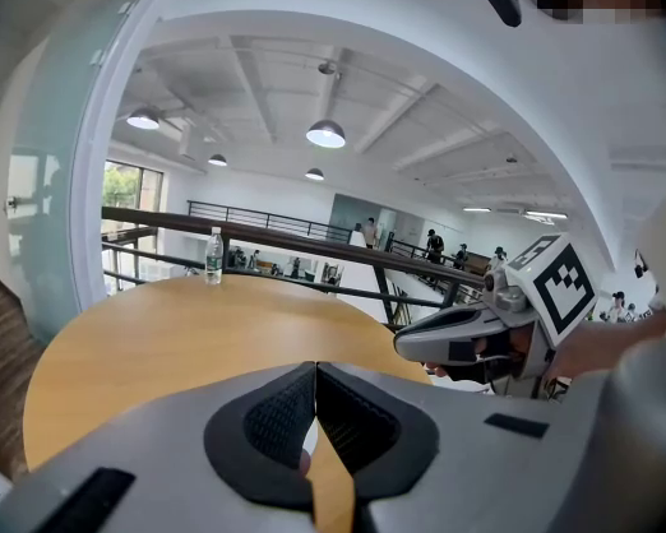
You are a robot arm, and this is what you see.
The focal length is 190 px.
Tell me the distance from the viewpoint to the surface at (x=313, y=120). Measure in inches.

163.7 inches

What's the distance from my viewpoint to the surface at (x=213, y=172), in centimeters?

513.4 centimeters

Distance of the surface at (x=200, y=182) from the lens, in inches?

201.4 inches

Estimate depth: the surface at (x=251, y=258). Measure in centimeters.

523.0 centimeters

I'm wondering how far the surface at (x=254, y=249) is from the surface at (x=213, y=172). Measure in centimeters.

296.8 centimeters

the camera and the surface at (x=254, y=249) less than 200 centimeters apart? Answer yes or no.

no

